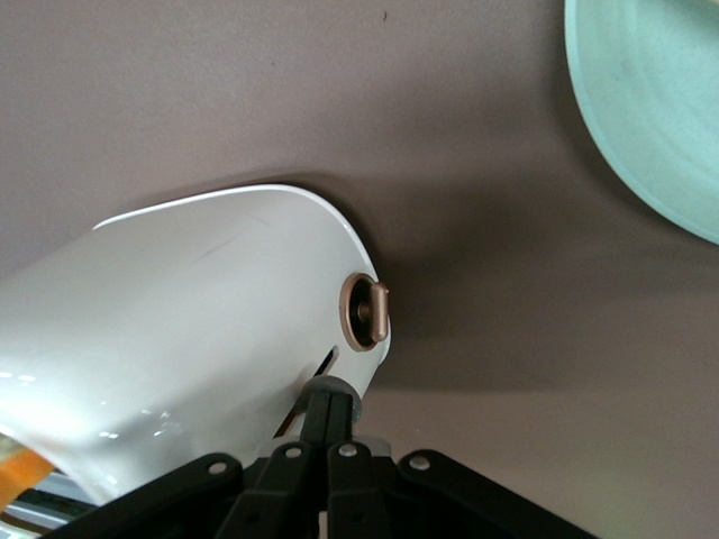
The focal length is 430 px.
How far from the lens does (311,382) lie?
170 mm

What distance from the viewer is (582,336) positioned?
23.1 centimetres

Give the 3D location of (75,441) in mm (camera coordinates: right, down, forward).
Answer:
(-81, 48, 121)

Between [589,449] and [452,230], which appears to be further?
[589,449]

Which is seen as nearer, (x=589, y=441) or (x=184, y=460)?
(x=184, y=460)

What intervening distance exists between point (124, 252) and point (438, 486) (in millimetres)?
166

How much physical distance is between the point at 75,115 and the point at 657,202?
13.01 inches

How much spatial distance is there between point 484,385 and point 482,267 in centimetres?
8.7

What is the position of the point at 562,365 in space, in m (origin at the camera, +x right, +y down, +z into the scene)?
(0.113, 0.054, 0.246)

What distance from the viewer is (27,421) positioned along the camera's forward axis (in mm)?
122

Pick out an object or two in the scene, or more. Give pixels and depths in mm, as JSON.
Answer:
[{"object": "toaster button", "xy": [379, 312], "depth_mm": 216}]

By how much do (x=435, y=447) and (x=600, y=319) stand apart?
16.2cm

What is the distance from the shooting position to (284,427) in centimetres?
16.2

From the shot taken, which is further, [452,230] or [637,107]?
[452,230]

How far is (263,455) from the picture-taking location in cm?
12.0

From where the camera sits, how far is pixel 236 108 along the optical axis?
23.4 cm

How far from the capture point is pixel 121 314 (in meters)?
0.144

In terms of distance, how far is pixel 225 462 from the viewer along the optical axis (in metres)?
0.107
